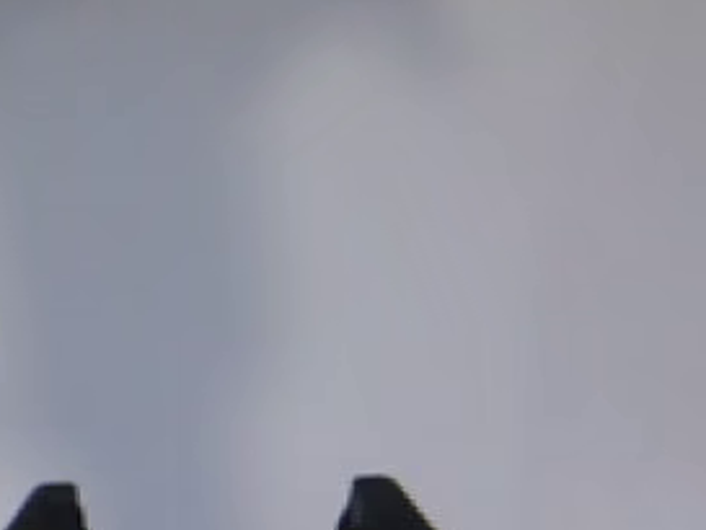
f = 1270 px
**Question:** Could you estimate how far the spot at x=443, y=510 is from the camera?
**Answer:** Somewhere near 36.5 centimeters.

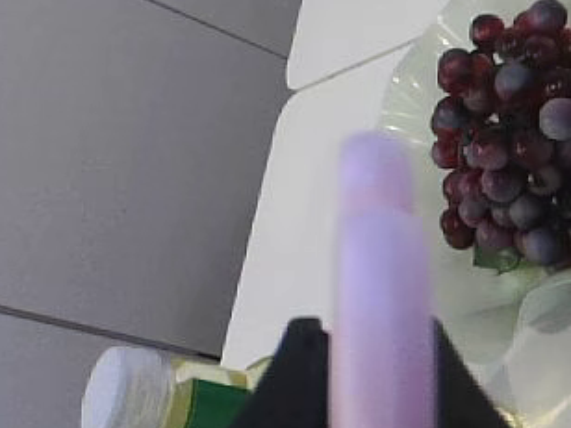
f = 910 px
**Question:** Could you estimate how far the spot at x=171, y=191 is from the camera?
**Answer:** Somewhere near 114.4 centimeters.

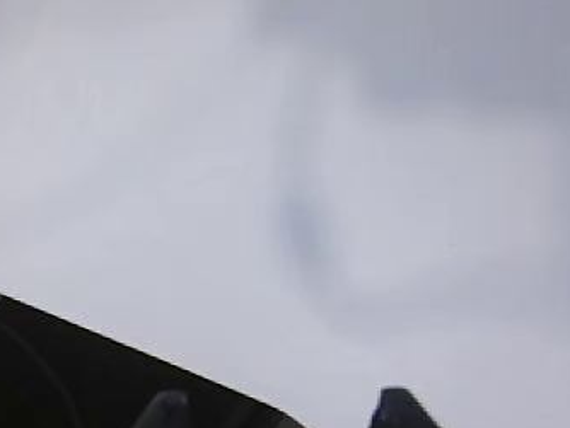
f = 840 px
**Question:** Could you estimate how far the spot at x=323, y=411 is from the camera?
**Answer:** Somewhere near 31.9 centimeters.

